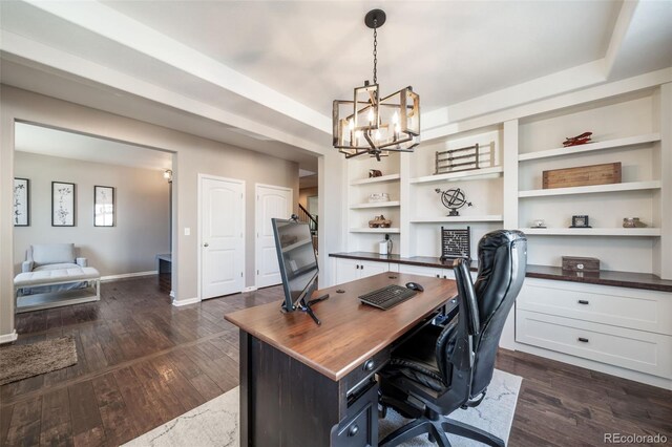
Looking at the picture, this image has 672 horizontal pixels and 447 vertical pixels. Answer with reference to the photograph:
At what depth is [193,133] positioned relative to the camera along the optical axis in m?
4.09

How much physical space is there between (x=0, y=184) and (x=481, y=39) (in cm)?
457

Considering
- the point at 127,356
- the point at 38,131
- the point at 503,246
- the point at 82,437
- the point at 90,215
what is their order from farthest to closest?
the point at 90,215
the point at 38,131
the point at 127,356
the point at 82,437
the point at 503,246

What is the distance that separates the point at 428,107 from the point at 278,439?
3407 millimetres

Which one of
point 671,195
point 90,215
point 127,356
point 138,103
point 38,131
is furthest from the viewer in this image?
point 90,215

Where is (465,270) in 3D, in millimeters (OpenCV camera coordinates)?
(507, 183, 1014)

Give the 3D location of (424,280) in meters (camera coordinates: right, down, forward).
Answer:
(0.75, 0.48, 2.19)

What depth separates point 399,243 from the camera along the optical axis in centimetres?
398

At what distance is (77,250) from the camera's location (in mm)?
5430

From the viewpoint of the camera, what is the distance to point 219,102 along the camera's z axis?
2.64 meters

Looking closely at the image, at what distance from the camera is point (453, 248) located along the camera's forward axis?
3297mm

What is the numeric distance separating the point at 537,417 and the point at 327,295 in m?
1.58

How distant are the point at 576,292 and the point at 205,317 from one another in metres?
4.11

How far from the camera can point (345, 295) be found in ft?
5.64

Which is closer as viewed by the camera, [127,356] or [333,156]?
[127,356]

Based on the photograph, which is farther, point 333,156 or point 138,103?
point 333,156

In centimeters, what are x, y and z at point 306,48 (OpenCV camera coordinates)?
(-24, -143, 212)

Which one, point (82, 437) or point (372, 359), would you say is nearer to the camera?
point (372, 359)

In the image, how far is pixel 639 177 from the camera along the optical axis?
92.7 inches

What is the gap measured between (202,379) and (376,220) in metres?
2.90

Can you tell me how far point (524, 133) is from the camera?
2.93 metres

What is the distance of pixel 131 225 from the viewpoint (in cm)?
619

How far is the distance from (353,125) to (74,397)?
2754 millimetres
